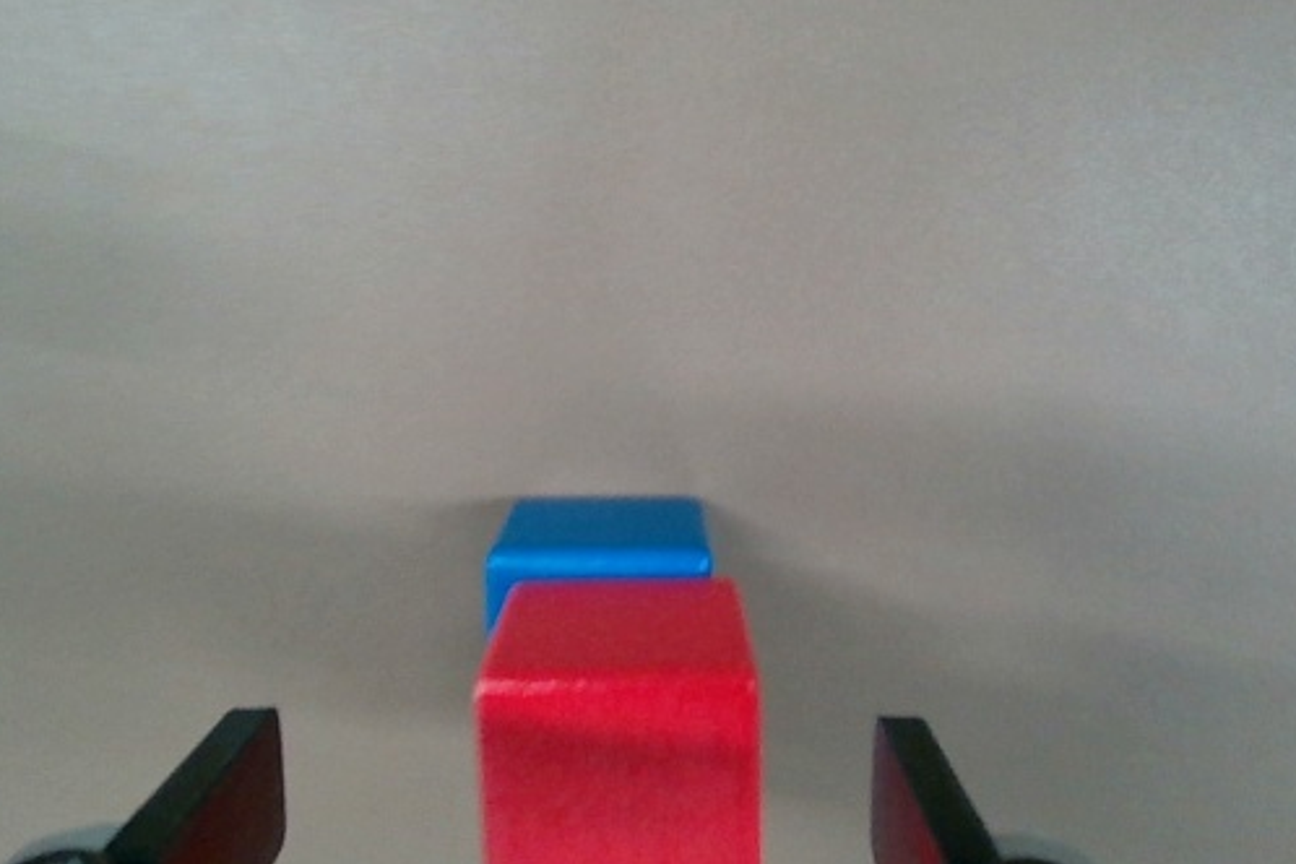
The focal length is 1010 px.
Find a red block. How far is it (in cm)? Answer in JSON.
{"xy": [620, 789], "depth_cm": 17.3}
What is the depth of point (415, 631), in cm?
27.1
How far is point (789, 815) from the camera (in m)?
0.278
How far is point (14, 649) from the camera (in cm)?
27.1
